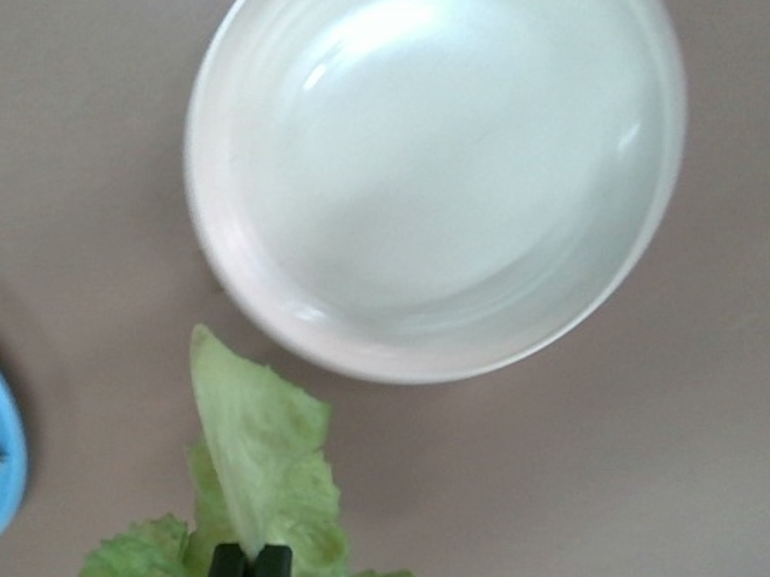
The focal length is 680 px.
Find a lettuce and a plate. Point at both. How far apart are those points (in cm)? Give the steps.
Lettuce: at (267, 490), depth: about 17.1 cm
Plate: at (432, 133), depth: about 29.1 cm
Difference across the image: about 14.4 cm
Depth difference = 29.1 - 17.1 = 12.0 cm
Straight-line distance = sqrt(difference across the image^2 + depth difference^2) = sqrt(14.4^2 + 12.0^2) = 18.7 cm
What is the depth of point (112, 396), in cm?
36.5
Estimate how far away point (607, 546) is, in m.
0.393
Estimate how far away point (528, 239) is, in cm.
30.9
